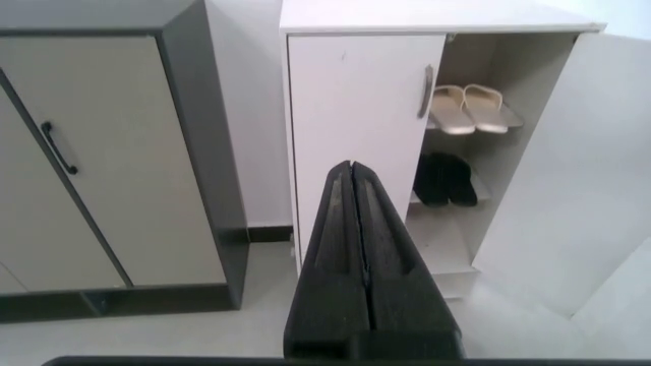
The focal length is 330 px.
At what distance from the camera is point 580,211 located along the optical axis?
0.617 metres

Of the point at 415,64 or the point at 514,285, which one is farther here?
the point at 514,285

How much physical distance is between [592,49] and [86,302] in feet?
3.732

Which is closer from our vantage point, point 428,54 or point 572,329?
point 428,54

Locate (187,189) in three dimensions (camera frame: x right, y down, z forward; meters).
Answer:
(-0.243, 0.004, 0.607)

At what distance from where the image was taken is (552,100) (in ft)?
1.816

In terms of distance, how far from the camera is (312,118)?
535 millimetres

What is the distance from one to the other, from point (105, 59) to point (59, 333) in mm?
761

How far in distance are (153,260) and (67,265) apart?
0.618 feet

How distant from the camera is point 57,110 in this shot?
504 millimetres

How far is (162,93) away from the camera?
1.612 feet

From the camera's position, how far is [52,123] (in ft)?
1.701

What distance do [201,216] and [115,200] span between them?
15.5 centimetres

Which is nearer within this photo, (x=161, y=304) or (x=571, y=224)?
(x=571, y=224)

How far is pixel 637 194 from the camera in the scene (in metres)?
0.549

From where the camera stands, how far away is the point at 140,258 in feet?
2.380

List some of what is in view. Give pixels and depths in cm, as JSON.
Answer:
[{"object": "closed door", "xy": [357, 132], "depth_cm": 55.9}, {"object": "open door", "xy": [600, 183], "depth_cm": 57.4}]

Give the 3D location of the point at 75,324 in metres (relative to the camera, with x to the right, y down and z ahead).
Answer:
(-0.634, 0.353, 0.863)
